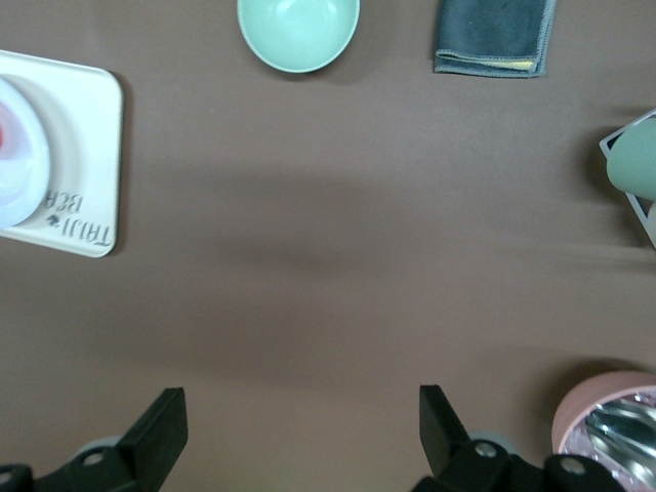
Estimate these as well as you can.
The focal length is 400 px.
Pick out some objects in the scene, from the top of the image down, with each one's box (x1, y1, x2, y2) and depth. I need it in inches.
mint green bowl: [238, 0, 360, 73]; 18.7 in
folded blue cloth: [435, 0, 556, 78]; 17.3 in
white rectangular tray: [0, 50, 123, 257]; 21.5 in
pink bowl: [551, 371, 656, 454]; 18.1 in

